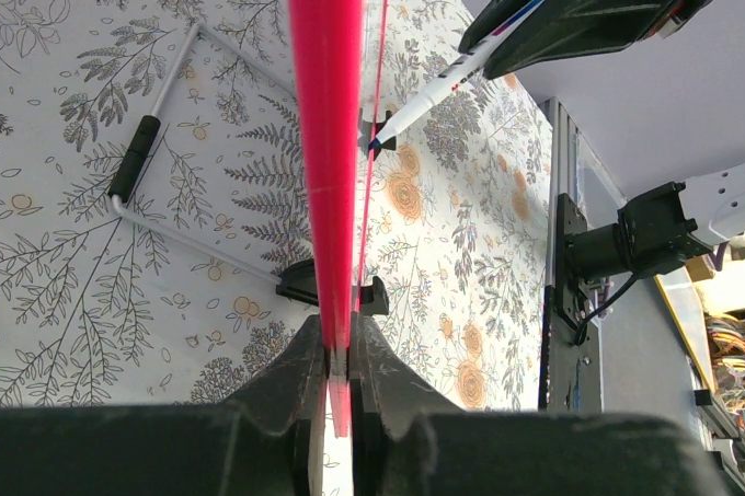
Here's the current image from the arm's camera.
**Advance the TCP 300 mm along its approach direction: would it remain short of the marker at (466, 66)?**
No.

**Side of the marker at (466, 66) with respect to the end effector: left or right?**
Right.

